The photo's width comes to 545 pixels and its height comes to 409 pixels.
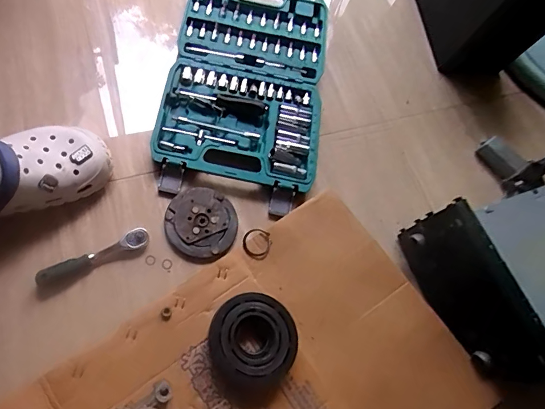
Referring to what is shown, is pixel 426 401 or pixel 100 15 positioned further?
pixel 100 15

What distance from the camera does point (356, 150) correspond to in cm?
67.0

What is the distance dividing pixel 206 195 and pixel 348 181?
0.746 feet

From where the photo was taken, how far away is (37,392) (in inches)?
17.16

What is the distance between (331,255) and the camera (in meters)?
0.567

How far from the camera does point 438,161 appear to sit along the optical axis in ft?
2.328

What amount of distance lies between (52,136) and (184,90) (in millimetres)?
211

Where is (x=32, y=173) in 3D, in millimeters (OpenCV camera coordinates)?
(-294, -38, 452)

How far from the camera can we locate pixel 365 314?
554 millimetres

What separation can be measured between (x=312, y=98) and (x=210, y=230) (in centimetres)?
26.2

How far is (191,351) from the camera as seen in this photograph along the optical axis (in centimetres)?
49.6

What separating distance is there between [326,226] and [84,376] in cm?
35.7

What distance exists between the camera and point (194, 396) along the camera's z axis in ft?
1.584

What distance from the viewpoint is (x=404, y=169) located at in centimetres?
68.5

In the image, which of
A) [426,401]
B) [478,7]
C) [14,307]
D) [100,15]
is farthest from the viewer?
[478,7]

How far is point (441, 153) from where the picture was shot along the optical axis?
2.355ft

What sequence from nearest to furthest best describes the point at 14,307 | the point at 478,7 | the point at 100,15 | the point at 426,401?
the point at 14,307 → the point at 426,401 → the point at 100,15 → the point at 478,7

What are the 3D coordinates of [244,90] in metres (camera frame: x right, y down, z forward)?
(-0.045, -0.178, 0.626)

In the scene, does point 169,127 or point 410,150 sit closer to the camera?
point 169,127

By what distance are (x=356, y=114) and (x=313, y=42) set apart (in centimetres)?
14.0

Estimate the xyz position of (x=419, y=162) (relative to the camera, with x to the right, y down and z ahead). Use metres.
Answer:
(0.224, -0.068, 0.694)

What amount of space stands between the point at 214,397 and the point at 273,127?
0.376 metres

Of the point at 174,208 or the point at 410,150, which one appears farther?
the point at 410,150
